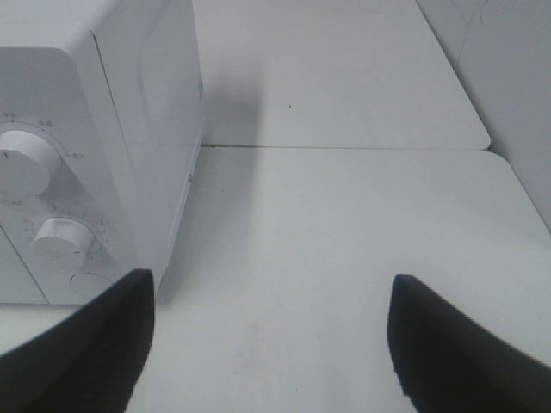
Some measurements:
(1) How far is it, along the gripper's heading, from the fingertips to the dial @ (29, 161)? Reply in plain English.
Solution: I'd say 13.9cm.
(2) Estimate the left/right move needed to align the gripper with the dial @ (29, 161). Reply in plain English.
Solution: Around 13.8cm left.
